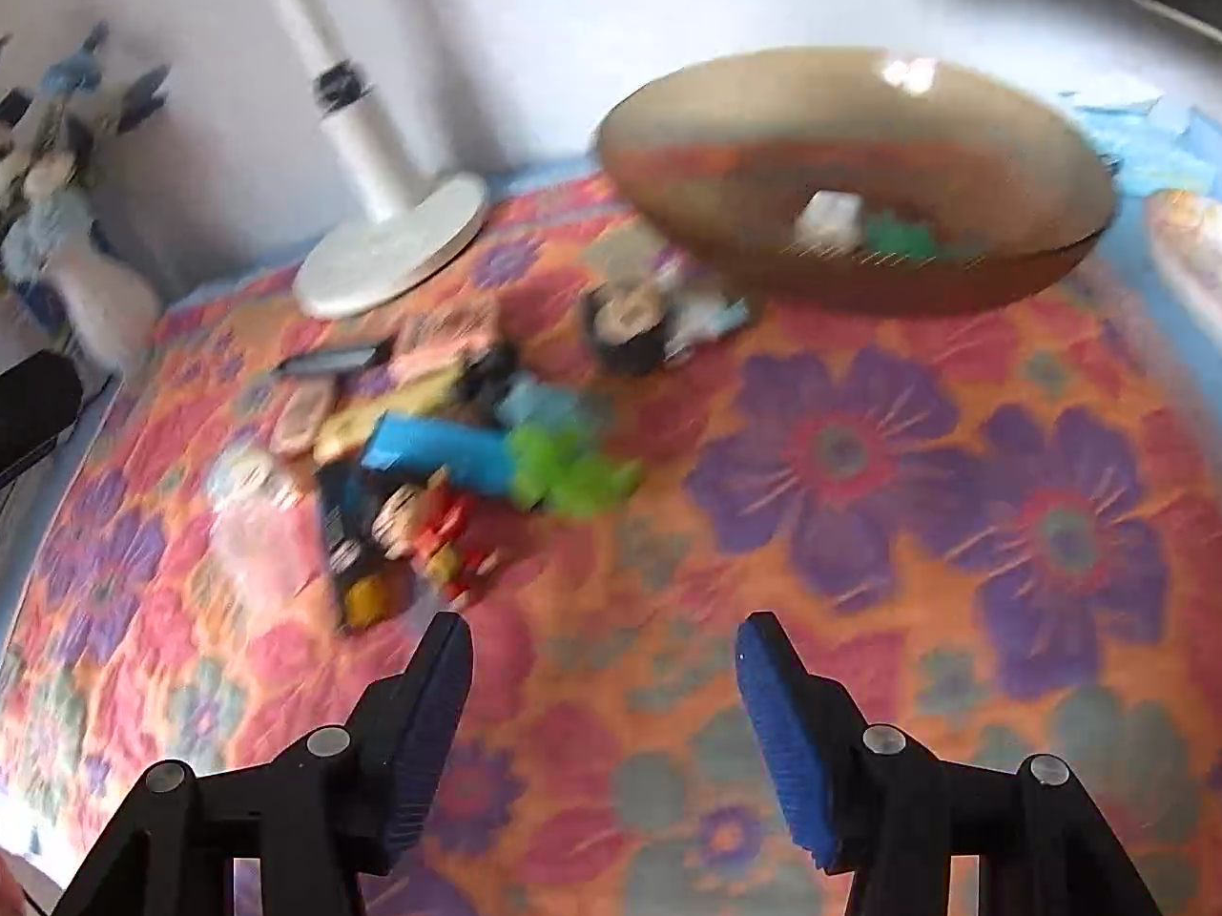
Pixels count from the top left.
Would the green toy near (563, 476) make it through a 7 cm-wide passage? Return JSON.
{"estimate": true}

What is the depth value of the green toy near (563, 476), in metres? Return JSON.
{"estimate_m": 0.21}

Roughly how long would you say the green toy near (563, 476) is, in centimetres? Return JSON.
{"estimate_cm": 5}

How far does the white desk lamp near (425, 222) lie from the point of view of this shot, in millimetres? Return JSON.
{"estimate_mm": 378}

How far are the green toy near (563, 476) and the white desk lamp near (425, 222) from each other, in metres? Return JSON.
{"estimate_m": 0.27}

